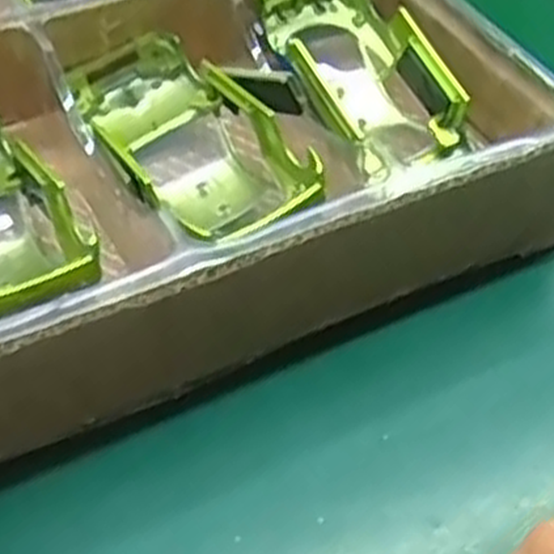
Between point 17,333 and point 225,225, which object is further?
point 225,225

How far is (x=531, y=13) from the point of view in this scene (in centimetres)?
54.6

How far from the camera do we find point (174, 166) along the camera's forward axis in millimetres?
396

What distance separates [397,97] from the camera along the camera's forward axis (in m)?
0.424

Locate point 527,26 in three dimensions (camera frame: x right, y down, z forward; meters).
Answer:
(0.141, -0.141, 0.552)

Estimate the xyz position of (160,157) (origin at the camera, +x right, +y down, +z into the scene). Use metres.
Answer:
(-0.047, -0.048, 0.396)

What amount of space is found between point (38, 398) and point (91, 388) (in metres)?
0.017

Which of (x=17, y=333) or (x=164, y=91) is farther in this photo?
(x=164, y=91)

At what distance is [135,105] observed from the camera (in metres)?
0.405

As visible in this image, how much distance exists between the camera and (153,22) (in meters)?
0.414

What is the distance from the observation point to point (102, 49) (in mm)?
400

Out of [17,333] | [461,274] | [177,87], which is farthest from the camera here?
[177,87]

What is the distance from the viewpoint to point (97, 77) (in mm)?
406

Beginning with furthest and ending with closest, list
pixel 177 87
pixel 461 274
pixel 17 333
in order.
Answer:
pixel 177 87 → pixel 461 274 → pixel 17 333

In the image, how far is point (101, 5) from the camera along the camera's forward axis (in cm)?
39.2

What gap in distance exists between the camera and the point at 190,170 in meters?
0.395

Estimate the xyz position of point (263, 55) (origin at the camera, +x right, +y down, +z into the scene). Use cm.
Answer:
(-0.5, -8.9, 39.8)

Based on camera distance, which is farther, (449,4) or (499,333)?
(449,4)

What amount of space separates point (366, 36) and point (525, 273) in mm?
127

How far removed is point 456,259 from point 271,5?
0.146 m

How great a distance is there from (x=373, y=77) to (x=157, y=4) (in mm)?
95

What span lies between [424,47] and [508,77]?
3.6cm

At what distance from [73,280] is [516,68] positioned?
19.7 centimetres
